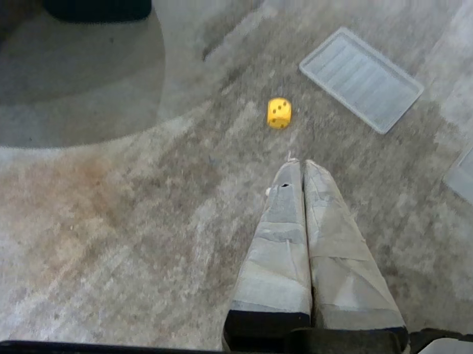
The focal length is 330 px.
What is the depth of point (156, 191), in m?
0.68
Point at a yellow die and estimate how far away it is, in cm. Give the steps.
Position in the image: (279, 107)
Edge pixels: (279, 98), (279, 128)
Size in pixels = 128 - 98 = 30 px
True size ~ 6.5 cm
Distance = focal length * true size / size in pixels = 330 * 6.5 / 30 = 71.5 cm
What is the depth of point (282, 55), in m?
0.81
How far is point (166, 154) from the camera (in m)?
0.71
